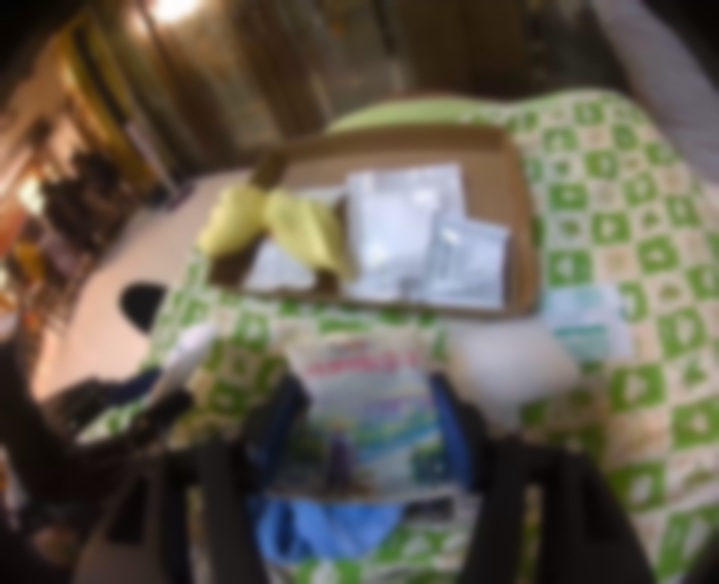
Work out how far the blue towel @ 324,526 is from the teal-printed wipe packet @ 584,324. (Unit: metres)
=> About 0.229 m.
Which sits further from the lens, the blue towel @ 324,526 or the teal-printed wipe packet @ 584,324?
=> The teal-printed wipe packet.
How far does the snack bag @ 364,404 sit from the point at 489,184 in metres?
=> About 0.253 m.
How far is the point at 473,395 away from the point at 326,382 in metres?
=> About 0.091 m.
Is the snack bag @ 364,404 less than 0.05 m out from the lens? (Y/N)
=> N.
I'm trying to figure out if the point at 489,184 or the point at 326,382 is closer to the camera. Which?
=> The point at 326,382.
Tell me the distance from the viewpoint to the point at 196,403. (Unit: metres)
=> About 0.214 m.
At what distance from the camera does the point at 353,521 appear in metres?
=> About 0.120 m.
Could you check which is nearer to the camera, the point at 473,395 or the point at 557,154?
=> The point at 473,395.
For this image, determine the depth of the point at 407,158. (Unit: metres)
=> About 0.284 m.
